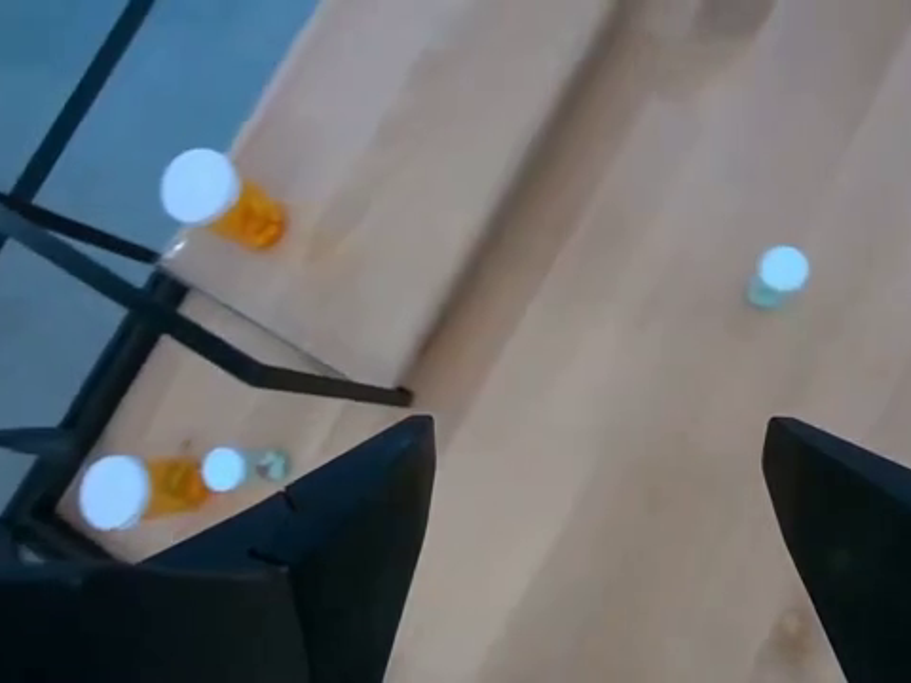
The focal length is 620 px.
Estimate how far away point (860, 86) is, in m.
0.424
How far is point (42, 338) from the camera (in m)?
1.461
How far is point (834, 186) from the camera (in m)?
0.416
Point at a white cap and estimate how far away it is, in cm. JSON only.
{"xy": [200, 183], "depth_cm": 36.0}
